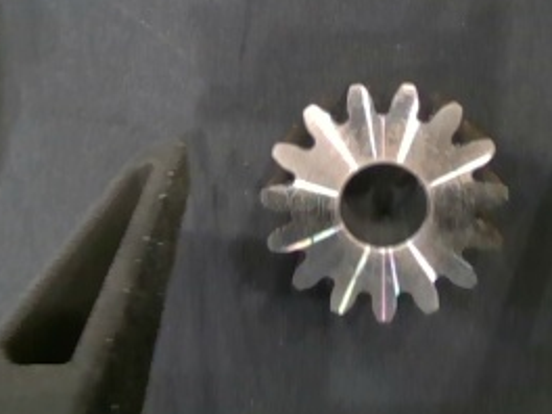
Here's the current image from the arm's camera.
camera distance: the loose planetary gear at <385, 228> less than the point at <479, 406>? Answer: yes
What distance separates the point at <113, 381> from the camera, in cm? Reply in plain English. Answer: The depth of the point at <113, 381> is 8.2 centimetres.
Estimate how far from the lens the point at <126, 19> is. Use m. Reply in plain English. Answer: From the lens, the point at <126, 19> is about 0.136 metres away.
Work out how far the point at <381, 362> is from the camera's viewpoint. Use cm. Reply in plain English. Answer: The z-distance from the camera to the point at <381, 362> is 14.7 centimetres.
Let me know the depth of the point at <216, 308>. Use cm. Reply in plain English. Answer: The camera sees the point at <216, 308> at a depth of 14.9 centimetres.
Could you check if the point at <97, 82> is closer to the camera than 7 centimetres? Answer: no
